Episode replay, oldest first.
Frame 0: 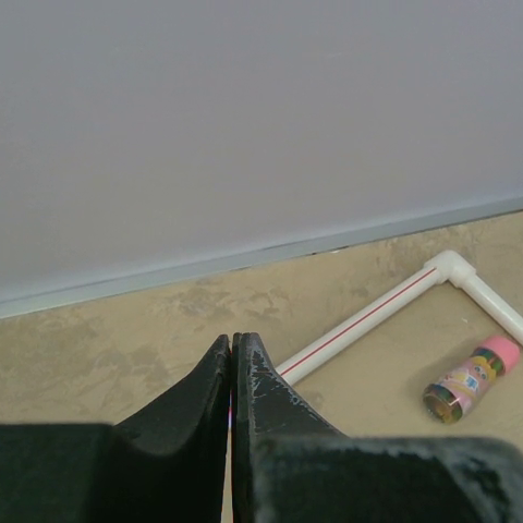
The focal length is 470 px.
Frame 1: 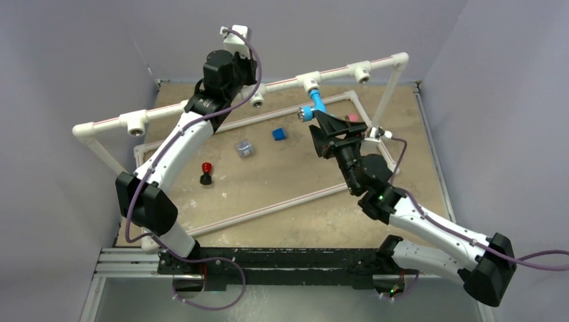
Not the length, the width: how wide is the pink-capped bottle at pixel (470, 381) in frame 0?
around 1.4 inches
